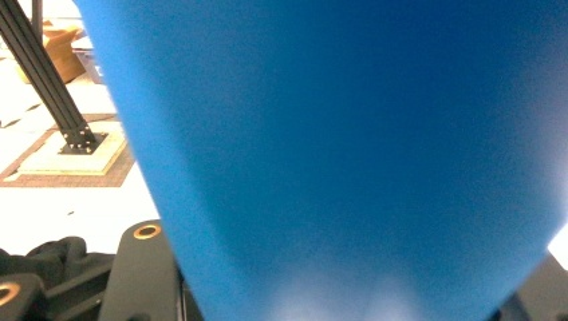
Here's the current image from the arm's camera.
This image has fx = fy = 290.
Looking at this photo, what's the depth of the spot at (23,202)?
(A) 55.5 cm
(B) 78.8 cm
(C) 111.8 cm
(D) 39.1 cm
C
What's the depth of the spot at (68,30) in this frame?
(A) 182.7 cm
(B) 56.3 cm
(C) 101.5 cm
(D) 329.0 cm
A
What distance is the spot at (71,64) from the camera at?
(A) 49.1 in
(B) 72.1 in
B
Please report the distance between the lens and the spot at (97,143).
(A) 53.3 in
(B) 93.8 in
A
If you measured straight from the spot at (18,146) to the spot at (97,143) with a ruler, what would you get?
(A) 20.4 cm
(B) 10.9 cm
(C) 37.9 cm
C
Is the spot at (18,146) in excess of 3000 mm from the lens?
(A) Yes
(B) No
B
